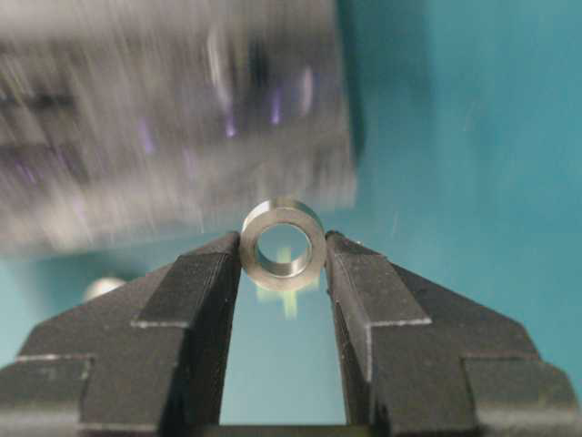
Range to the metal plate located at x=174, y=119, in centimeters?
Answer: I'd estimate 21.0 centimeters.
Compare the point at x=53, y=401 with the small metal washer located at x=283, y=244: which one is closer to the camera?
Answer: The point at x=53, y=401 is nearer the lens.
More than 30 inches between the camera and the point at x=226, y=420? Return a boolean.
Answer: False
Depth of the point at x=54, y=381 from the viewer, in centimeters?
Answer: I'd say 7.8 centimeters.
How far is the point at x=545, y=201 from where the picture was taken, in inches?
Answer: The camera is 9.8 inches from the point at x=545, y=201.
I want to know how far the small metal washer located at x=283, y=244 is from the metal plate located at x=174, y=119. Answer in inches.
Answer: Close to 2.8 inches.
